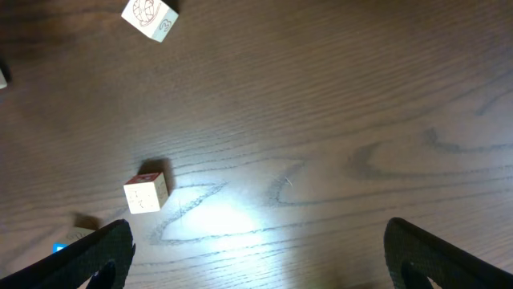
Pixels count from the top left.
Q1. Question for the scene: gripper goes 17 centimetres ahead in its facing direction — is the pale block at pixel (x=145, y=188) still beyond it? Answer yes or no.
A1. No.

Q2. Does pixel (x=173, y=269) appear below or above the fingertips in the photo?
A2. Below.

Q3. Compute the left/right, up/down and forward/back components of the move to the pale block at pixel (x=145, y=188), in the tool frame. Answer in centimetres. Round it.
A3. left by 10, down by 7, forward by 13

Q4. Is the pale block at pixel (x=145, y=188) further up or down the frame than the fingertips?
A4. Up.

